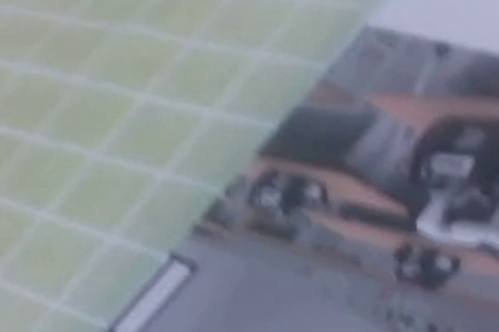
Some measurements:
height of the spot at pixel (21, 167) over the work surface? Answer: about 0.0 centimetres
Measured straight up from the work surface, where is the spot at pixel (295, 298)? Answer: about 2.9 centimetres
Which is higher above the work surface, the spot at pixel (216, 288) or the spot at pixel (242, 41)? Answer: the spot at pixel (216, 288)
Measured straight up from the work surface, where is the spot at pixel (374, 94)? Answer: about 2.7 centimetres
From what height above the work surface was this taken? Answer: about 35.0 centimetres
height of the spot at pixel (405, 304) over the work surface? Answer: about 3.0 centimetres
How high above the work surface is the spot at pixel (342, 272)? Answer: about 3.0 centimetres
